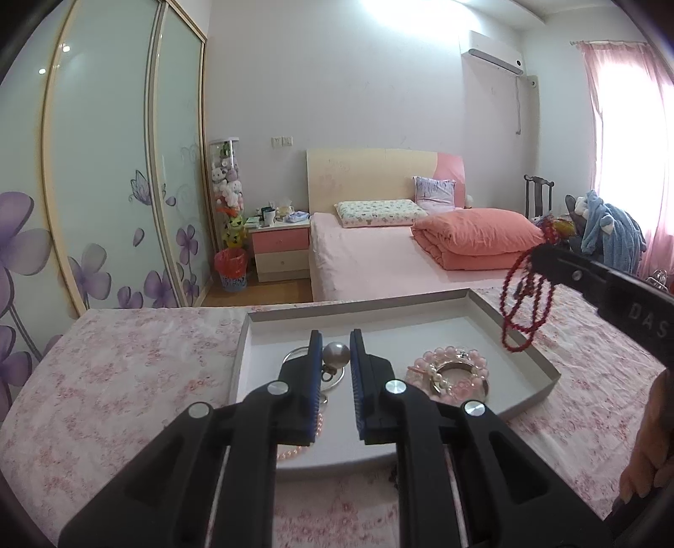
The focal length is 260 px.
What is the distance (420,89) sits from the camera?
6.053ft

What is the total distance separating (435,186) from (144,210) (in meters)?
2.158

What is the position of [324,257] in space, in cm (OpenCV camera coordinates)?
(-6.4, -9.4, 137.5)

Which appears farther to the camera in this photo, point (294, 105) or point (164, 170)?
point (294, 105)

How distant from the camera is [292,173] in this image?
2.044 meters

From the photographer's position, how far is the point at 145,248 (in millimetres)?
1088

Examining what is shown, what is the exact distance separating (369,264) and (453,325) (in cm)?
95.6

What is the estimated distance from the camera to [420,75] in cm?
177.6

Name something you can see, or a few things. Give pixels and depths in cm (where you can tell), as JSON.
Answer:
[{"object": "floral bedspread", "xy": [105, 380]}, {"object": "pink bed", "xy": [379, 257], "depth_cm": 133.1}, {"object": "peach pearl strand", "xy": [295, 451]}, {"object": "pink bead bracelet", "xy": [449, 373]}, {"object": "grey pearl earring", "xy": [336, 353], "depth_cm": 11.4}, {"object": "nightstand", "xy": [280, 245], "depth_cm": 192.4}]

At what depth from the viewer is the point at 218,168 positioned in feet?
5.719

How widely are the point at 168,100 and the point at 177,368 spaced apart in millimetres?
1724

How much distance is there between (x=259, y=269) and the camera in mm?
1988

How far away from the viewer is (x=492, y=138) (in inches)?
82.43

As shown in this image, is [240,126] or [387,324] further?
[240,126]

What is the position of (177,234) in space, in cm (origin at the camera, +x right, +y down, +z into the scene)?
(-103.1, -26.5, 143.7)

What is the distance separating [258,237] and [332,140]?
1.017 meters

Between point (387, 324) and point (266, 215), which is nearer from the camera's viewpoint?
point (387, 324)

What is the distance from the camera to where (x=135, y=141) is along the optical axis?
891mm
